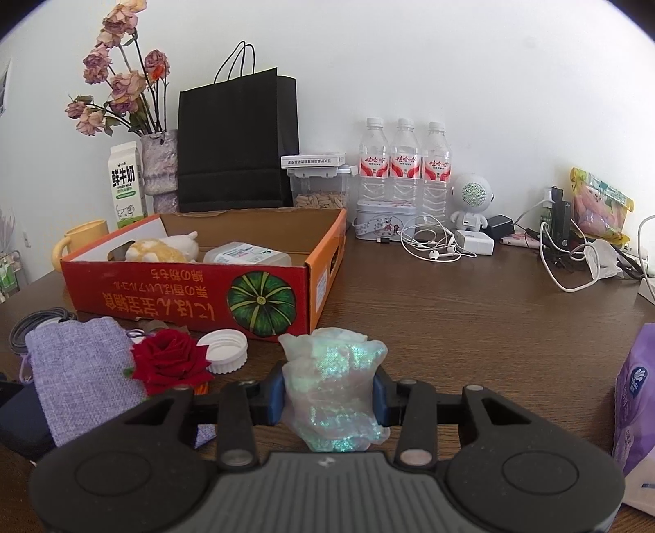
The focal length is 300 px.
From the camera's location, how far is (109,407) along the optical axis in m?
0.140

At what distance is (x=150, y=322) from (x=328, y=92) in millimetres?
555

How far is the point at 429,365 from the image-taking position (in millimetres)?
226

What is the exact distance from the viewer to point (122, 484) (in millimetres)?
39

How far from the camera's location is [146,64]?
0.390 m

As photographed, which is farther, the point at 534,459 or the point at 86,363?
the point at 86,363

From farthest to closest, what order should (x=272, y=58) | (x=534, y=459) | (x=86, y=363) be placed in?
(x=272, y=58) → (x=86, y=363) → (x=534, y=459)

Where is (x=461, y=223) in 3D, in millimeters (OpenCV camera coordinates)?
(266, -144, 556)

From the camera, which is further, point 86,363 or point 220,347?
point 220,347

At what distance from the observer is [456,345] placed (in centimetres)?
24.8

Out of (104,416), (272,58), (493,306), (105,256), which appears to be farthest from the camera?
(272,58)

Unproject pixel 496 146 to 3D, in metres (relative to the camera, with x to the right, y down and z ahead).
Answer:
(0.349, -0.309, 0.507)

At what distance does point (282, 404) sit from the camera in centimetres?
11.0

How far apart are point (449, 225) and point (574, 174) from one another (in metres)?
0.322

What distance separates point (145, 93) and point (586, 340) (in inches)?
38.28

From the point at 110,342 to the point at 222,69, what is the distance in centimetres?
67.6

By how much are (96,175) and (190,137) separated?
0.539 m

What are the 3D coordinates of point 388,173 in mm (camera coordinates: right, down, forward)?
(118, -238, 552)

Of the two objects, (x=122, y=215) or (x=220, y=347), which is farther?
(x=122, y=215)

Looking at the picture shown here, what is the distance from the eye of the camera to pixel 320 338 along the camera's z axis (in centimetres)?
13.7

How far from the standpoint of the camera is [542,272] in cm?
40.4

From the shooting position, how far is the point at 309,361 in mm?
125

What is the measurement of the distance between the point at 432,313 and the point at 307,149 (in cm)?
47.5
